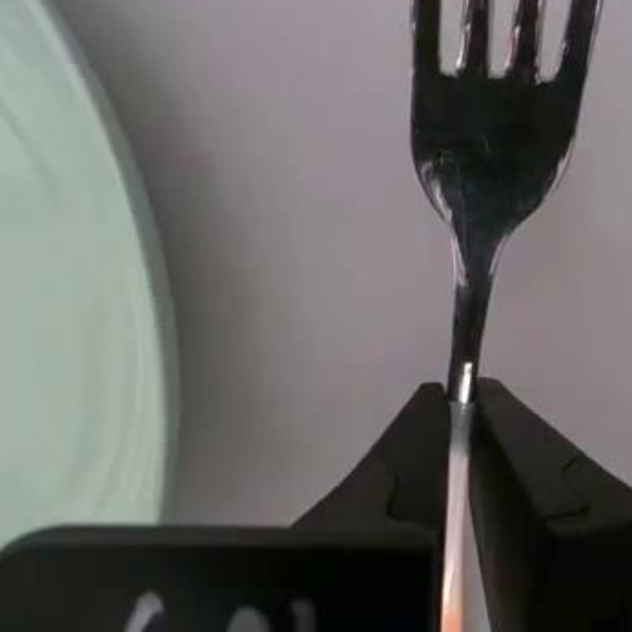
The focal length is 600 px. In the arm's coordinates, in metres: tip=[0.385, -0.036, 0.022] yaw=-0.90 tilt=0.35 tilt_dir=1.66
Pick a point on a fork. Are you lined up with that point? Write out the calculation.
Fork: at (492, 122)
Going straight down, the gripper lands at: (475, 372)
Error right in the picture ~ 0.006 m
Error up in the picture ~ 0.050 m
Picture right, in the arm's axes = (cos(yaw), sin(yaw)) = (cos(-0.90), sin(-0.90)) = (0.622, -0.783)
Picture up, in the arm's axes = (-sin(yaw), cos(yaw)) = (0.783, 0.622)
Move = error right * picture right + error up * picture up = 0.006 * (0.622, -0.783) + 0.050 * (0.783, 0.622) = (0.043, 0.026) m
New position = tip + move = (0.385, -0.036) + (0.043, 0.026) = (0.428, -0.010) m
Distance to move = sqrt(0.043**2 + 0.026**2) = 0.050 m
Lined up (within 0.02 m)? 0.050 >= 0.02, so no
